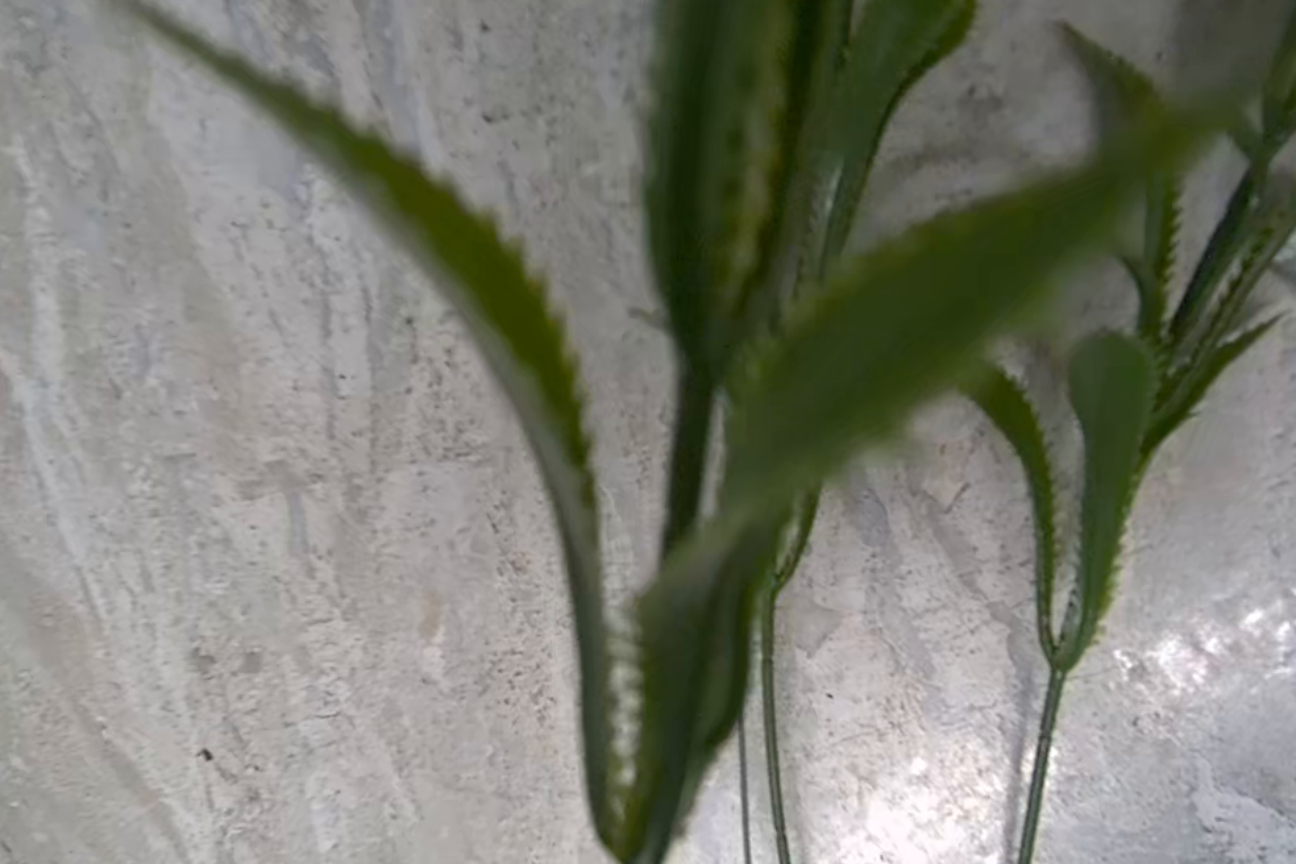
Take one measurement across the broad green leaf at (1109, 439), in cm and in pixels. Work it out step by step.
Real size ~ 4.3 cm
Opposite edges: (1101, 619), (1115, 333)
Apparent size = sqrt((1115 - 1101)**2 + (619 - 333)**2) = 286 px
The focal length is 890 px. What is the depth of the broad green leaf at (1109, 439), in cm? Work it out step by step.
Distance from the camera = focal length * real size / apparent size = 890 * 4.3 / 286 = 13.4 cm
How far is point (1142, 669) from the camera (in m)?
0.146
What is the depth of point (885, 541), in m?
0.155
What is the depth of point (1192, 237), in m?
0.128
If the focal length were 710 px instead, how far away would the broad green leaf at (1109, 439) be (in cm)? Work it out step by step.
Distance from the camera = focal length * real size / apparent size = 710 * 4.3 / 286 = 10.7 cm
